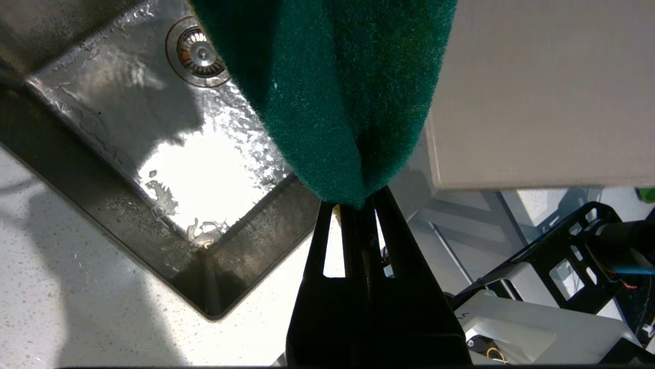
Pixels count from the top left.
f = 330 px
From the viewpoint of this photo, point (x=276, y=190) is 63.3 centimeters away.
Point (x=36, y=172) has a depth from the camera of 33.2 centimeters.
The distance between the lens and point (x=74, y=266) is 34.8 centimeters.
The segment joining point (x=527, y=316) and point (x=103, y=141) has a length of 66.8 centimeters.
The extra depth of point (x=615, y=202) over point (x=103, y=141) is 18.9 centimeters.
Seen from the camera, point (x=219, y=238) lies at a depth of 61.2 centimeters.
